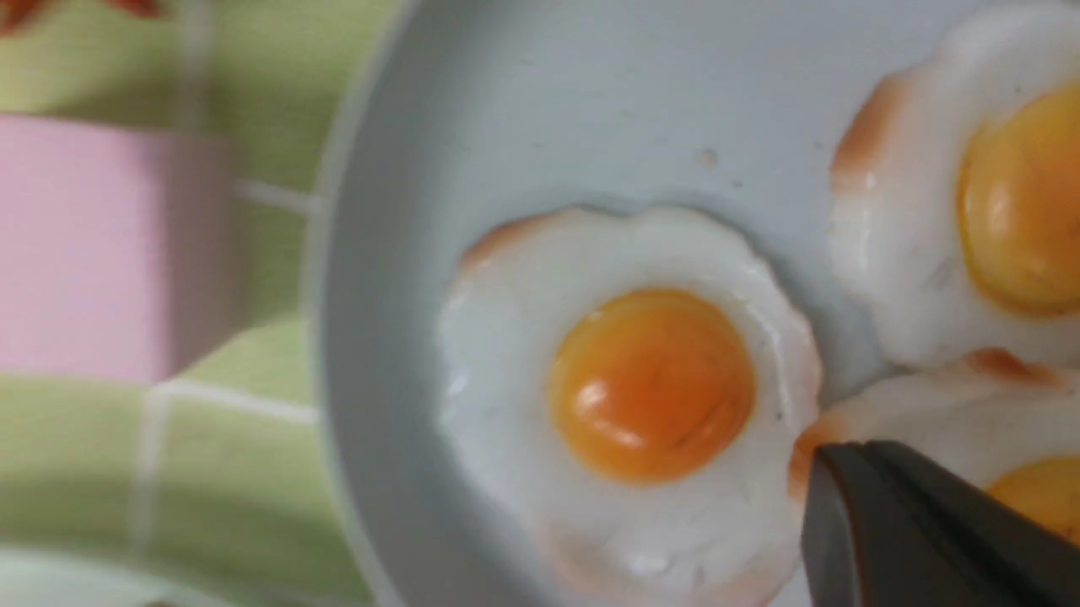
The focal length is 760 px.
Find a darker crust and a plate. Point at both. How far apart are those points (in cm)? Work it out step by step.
Darker crust: at (864, 140), depth: about 12.7 cm
Plate: at (545, 104), depth: about 12.4 cm
Gap across the image: about 5.3 cm
Depth gap = 12.7 - 12.4 = 0.3 cm
Total distance = sqrt(gap across the image^2 + depth gap^2) = sqrt(5.3^2 + 0.3^2) = 5.3 cm
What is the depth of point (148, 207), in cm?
10.1
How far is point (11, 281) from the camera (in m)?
0.10
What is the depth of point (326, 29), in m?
0.13
